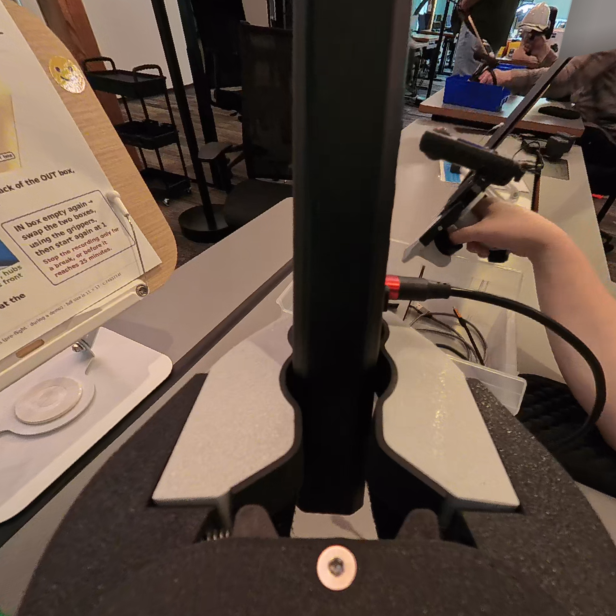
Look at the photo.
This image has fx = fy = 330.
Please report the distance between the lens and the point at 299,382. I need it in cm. 8.8
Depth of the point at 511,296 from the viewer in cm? 47.8
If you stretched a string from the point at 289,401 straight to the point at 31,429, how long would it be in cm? 41.9
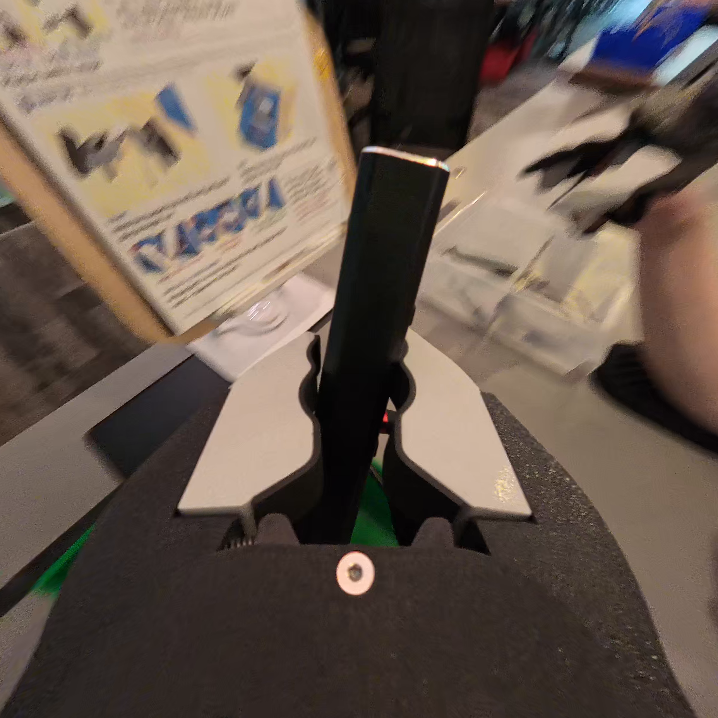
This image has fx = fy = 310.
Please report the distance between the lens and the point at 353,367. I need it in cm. 9.9
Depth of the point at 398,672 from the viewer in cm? 4.1
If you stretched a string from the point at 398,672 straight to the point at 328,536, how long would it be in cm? 8.9
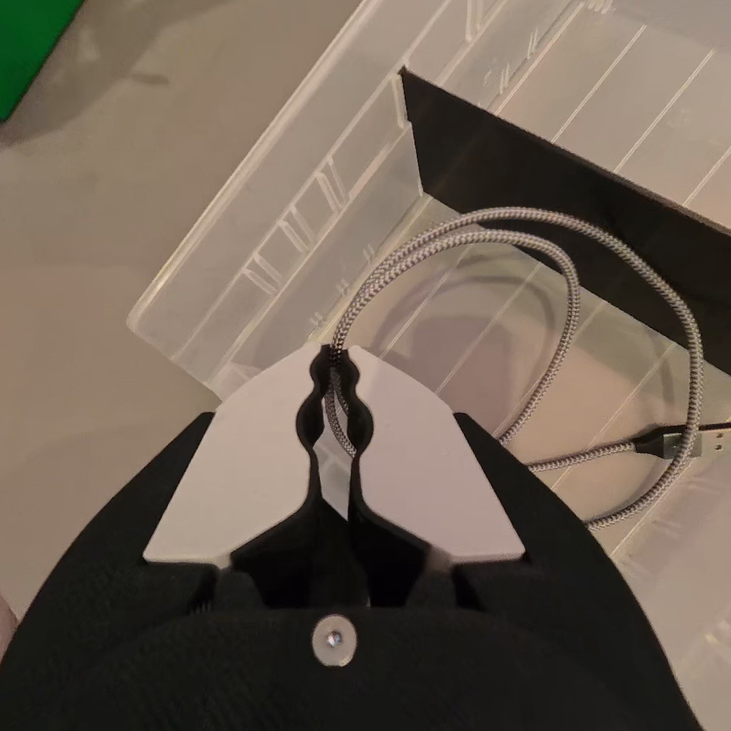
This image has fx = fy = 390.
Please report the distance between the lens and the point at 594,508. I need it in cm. 18.4
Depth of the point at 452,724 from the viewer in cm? 4.3
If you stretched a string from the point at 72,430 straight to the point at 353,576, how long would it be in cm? 20.6
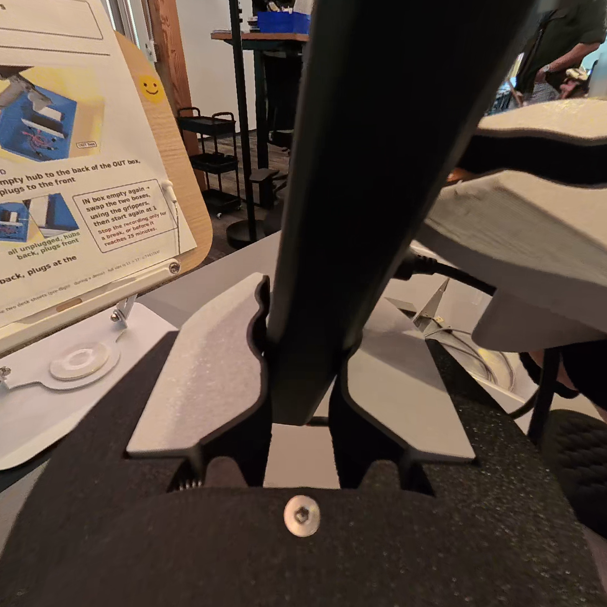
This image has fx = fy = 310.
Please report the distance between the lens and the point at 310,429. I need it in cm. 34.0
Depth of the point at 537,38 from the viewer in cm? 211.4
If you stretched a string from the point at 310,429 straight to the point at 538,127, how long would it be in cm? 32.5
